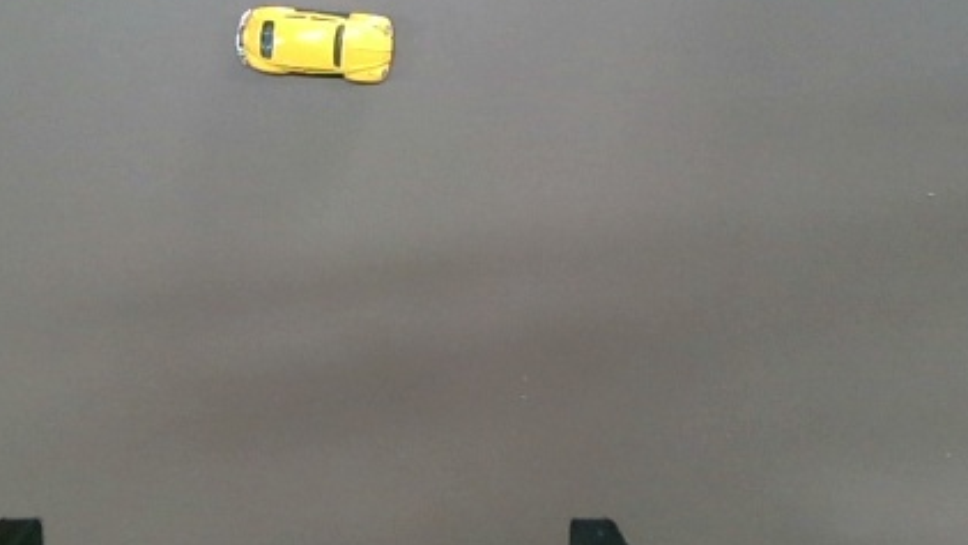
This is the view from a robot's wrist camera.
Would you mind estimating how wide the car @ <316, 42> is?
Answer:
About 4.3 centimeters.
